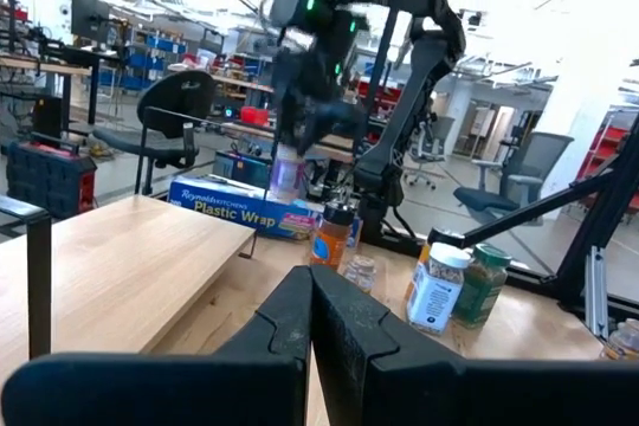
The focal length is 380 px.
Question: How much more forward travel do the fingers need to be level with the spice jar near (439, 278)?
Answer: 30.2 cm

Question: Is the spice jar near (439, 278) leftwards compared to the claw? (yes/no)
Answer: No

